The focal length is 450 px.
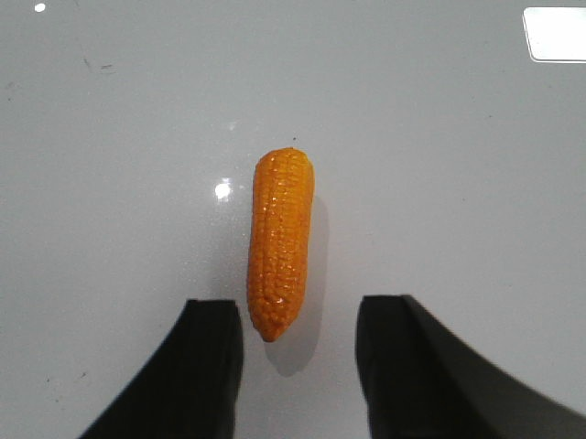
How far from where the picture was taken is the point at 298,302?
0.285 meters

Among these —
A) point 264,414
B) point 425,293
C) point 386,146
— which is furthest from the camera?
point 386,146

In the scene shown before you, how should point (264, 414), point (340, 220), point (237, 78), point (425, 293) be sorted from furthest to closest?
1. point (237, 78)
2. point (340, 220)
3. point (425, 293)
4. point (264, 414)

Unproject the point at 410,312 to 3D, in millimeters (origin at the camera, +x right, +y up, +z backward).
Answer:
(28, -24, -105)

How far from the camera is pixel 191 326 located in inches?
3.89

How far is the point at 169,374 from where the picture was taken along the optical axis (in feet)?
0.279

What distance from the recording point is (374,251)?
1.086 feet

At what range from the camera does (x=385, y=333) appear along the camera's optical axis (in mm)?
99

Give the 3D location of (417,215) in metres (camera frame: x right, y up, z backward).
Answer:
(0.096, -0.005, -0.342)

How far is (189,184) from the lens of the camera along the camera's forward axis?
1.203 ft

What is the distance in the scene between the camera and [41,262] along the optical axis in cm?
33.9

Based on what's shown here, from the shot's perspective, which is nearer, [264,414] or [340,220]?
[264,414]

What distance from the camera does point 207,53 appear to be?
0.434m

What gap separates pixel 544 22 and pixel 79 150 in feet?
1.443

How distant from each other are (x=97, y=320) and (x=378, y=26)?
357 millimetres

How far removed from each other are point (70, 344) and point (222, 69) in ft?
0.870

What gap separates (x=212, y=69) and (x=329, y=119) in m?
0.123

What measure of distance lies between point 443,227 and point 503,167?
7.3cm

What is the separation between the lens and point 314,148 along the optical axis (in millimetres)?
376

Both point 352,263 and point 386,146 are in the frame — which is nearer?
point 352,263

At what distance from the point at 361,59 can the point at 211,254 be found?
0.228 m

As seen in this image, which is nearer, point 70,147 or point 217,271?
point 217,271

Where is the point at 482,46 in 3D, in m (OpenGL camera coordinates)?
(0.176, 0.150, -0.418)
